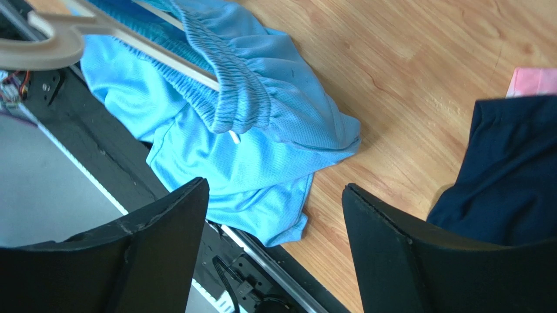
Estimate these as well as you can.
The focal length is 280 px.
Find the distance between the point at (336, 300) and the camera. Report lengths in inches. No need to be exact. 16
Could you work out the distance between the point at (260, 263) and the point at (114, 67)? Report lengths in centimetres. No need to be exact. 35
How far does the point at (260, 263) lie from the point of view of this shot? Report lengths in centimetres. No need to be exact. 42
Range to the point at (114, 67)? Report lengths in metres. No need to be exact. 0.38
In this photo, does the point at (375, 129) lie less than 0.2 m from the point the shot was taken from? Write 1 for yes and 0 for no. 0
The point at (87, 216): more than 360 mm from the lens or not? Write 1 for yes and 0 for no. 1
